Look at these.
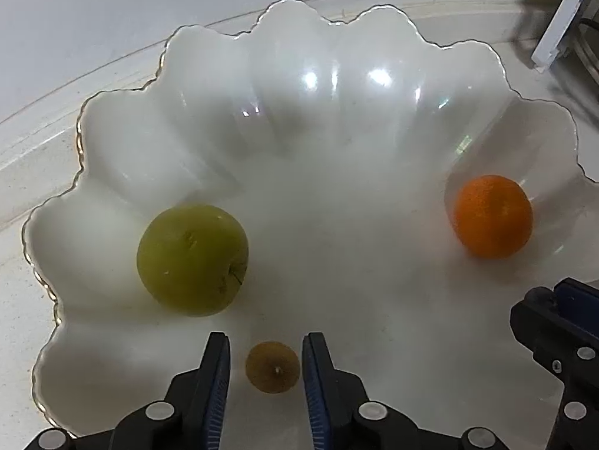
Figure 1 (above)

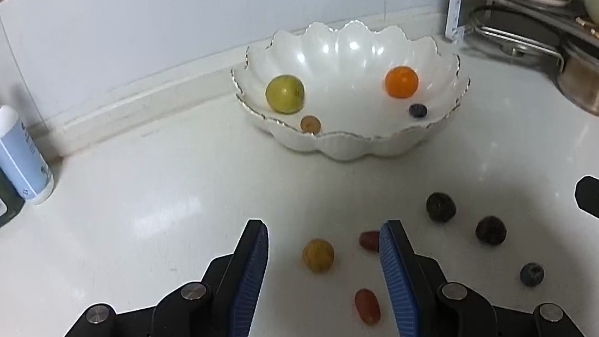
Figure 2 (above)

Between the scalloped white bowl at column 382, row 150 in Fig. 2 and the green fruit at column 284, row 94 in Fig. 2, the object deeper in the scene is the green fruit.
